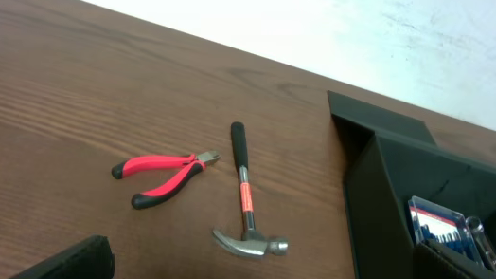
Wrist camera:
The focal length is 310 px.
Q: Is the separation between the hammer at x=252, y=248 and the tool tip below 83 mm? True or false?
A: false
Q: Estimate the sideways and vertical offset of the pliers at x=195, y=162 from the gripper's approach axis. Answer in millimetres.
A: 70 left, 83 down
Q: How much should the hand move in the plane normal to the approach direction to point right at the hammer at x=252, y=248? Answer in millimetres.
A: 9 left, 123 down
